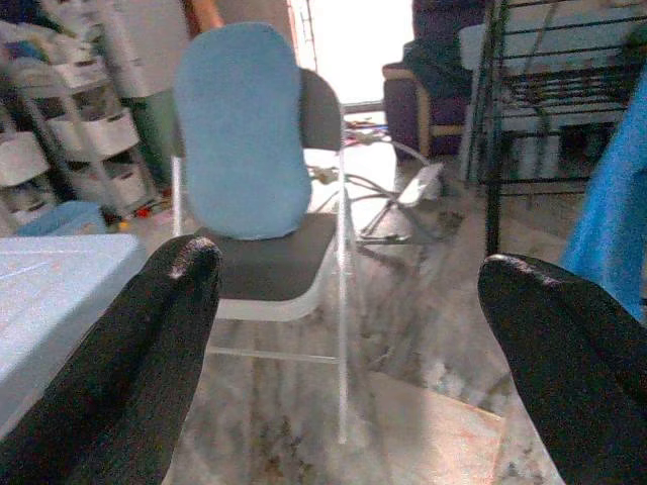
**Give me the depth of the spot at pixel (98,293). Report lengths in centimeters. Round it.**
37 cm.

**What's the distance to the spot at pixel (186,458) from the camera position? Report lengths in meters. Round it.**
0.93 m.

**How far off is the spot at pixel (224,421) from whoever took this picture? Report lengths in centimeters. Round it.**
100 cm.

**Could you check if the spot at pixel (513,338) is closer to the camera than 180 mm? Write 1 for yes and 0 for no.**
1

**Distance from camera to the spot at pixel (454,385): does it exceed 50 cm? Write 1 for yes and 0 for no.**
1

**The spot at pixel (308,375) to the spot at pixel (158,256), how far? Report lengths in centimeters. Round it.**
106 cm.

